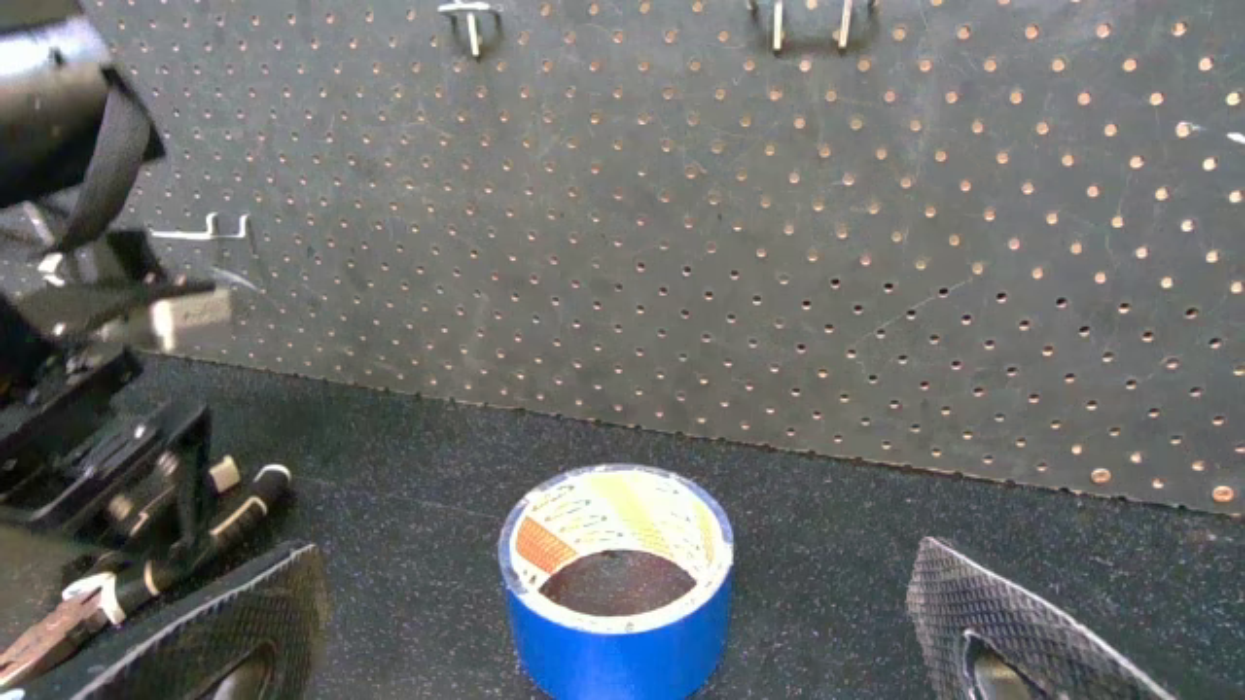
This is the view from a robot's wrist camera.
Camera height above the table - 24.0cm
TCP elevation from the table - 16.4cm
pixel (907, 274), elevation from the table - 11.3cm
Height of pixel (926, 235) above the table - 13.3cm
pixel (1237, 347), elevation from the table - 9.1cm
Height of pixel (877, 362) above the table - 6.4cm
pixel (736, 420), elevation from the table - 1.6cm
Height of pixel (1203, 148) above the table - 17.7cm
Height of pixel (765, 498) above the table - 0.0cm
